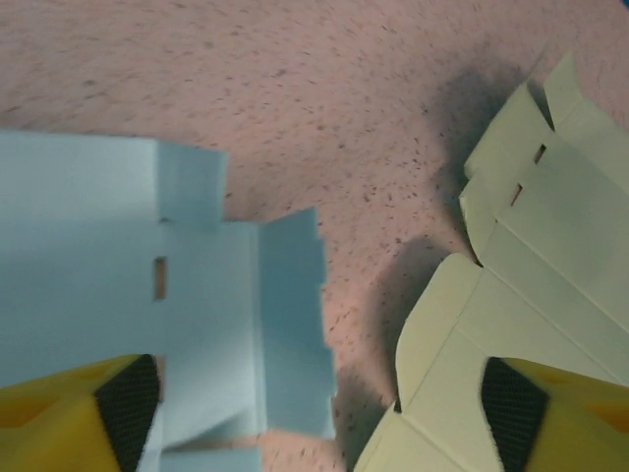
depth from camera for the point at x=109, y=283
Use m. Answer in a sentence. Relative to the camera, the point at x=109, y=283 sits at a depth of 0.176 m.
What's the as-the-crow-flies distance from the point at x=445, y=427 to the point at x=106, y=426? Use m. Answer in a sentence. The 3D distance between the point at x=445, y=427 and the point at x=106, y=426 comes to 0.178 m.
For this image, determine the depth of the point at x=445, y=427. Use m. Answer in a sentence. Looking through the camera, the point at x=445, y=427 is about 0.199 m away.
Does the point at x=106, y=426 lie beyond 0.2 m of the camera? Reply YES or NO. NO.
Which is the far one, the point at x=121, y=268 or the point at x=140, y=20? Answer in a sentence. As for the point at x=121, y=268 and the point at x=140, y=20, the farther away is the point at x=140, y=20.
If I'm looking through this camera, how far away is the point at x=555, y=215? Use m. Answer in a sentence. The distance between the lens and the point at x=555, y=215 is 0.268 m.
